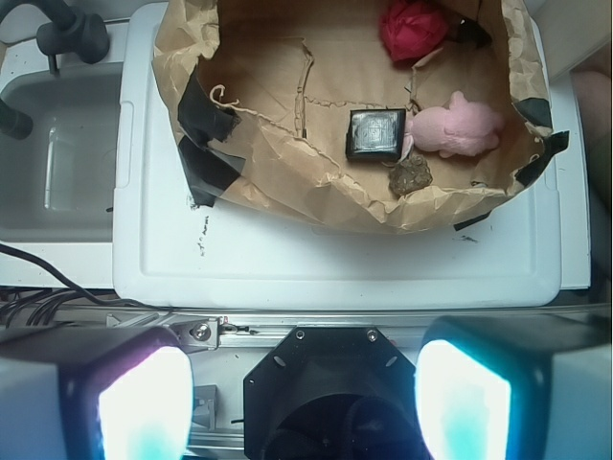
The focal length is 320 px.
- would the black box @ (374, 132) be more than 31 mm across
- yes
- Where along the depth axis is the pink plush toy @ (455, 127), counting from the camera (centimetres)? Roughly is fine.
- roughly 25 cm
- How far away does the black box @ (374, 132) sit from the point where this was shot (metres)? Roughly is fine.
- roughly 0.27 m
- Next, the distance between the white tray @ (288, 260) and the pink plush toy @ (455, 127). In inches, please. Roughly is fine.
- roughly 7 in
